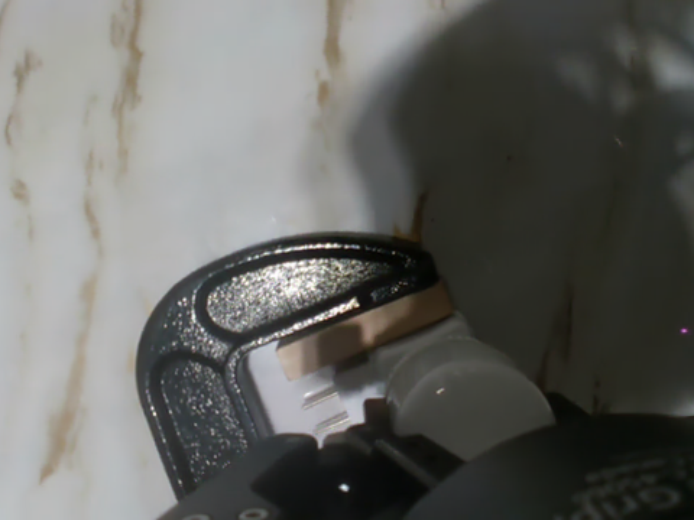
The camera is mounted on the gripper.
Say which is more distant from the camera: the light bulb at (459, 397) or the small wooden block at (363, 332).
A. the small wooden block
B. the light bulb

A. the small wooden block

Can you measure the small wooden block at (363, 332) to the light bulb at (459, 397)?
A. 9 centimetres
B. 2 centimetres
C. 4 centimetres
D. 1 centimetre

A. 9 centimetres

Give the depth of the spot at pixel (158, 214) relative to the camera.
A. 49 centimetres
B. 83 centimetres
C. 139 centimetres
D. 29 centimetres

D. 29 centimetres

